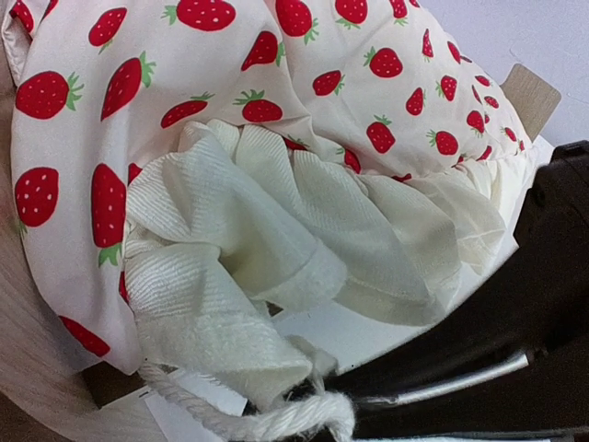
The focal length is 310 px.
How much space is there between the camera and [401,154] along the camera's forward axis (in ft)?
0.490

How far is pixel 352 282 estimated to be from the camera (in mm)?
102

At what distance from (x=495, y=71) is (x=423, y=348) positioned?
768mm

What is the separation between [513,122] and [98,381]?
0.346 meters

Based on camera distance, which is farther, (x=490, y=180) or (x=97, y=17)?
(x=490, y=180)

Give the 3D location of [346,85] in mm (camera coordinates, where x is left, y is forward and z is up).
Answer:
(-29, 139, 62)

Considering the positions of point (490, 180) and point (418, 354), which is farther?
point (490, 180)

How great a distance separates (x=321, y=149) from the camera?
13.8 centimetres

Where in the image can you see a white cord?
(275, 419)

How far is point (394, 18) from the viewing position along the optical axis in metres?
0.125

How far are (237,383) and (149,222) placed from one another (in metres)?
0.047

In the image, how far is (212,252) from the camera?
0.073 meters

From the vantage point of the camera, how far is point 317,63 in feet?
0.395

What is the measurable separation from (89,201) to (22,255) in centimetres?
2.5

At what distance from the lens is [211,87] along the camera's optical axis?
0.087 meters

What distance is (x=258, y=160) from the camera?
0.120m

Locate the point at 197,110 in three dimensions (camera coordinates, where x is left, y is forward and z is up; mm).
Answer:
(30, 99, 35)
